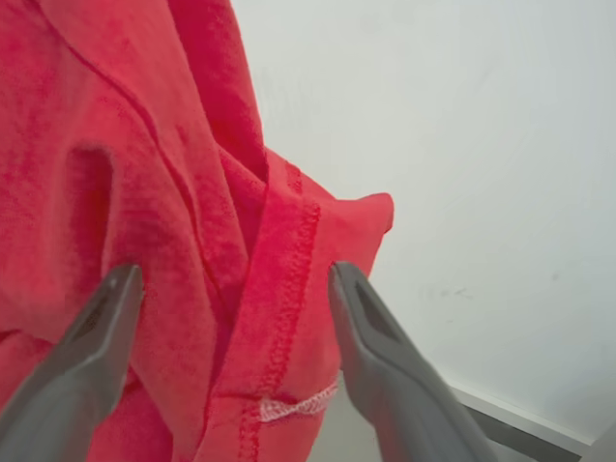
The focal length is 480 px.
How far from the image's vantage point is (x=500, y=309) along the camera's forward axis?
1.972 ft

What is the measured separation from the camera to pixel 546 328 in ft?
1.922

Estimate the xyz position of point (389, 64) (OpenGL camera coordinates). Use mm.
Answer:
(90, 187, -552)

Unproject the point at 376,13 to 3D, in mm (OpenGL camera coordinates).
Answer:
(74, 238, -537)

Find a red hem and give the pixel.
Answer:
(269,336)

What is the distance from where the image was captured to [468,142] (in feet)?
1.797

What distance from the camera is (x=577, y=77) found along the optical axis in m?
0.485

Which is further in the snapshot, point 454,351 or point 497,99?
point 454,351

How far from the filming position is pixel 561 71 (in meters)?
0.489

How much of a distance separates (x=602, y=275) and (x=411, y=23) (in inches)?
13.55

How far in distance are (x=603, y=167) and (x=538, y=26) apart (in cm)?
15.5

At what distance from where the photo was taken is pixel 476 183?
55.9cm

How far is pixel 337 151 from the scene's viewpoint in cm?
61.5

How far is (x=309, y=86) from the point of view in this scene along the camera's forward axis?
0.598m

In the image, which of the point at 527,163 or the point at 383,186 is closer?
the point at 527,163

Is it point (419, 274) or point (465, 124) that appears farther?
point (419, 274)

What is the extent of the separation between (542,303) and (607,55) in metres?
0.272

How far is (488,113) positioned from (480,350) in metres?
0.303
